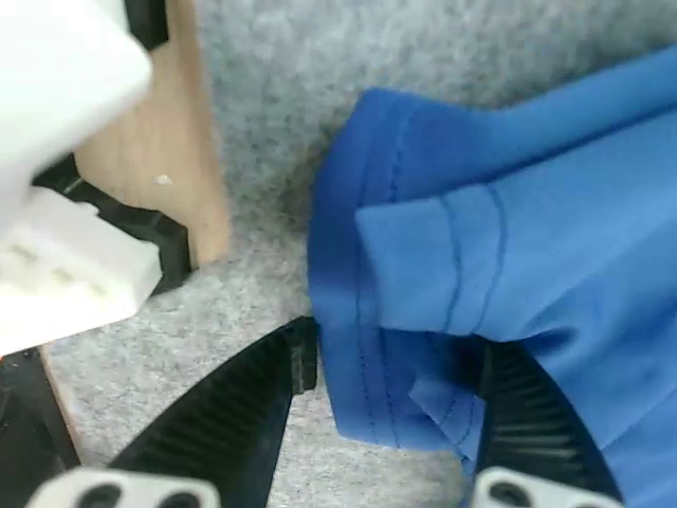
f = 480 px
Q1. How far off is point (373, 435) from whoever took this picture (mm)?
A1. 128 millimeters

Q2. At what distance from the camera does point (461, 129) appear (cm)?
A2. 8.5 centimeters

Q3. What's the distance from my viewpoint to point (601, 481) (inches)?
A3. 2.9 inches

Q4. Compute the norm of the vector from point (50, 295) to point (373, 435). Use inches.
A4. 3.3 inches

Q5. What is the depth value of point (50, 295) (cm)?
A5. 10.2 centimeters

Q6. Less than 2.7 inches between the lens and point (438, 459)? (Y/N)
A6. N

